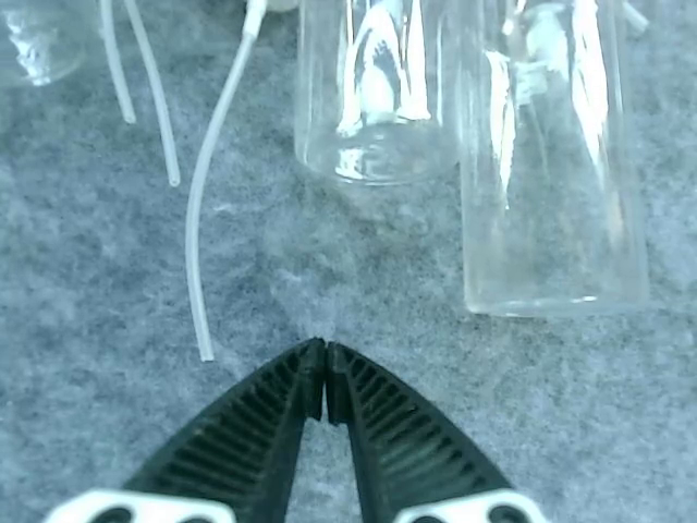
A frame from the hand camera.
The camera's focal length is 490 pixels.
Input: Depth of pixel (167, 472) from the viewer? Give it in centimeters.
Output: 8.1
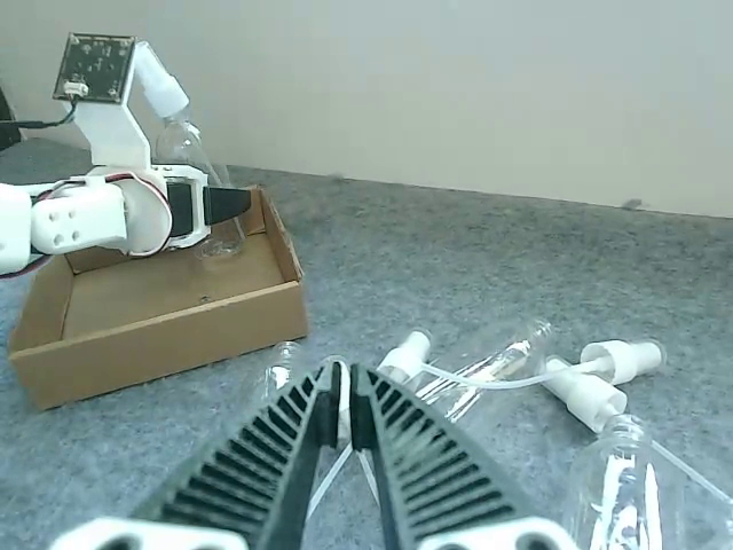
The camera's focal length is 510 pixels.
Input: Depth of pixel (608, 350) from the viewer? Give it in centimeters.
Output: 26.1
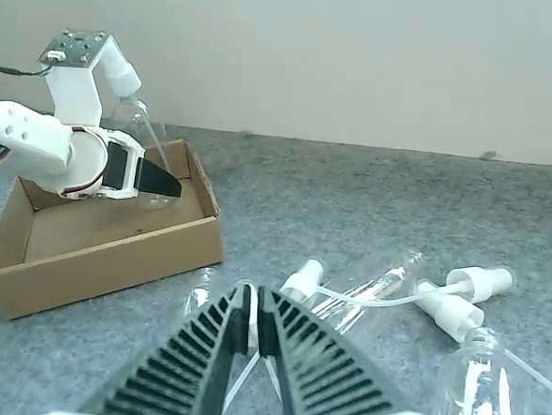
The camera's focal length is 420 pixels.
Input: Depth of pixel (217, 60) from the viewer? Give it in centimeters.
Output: 49.1
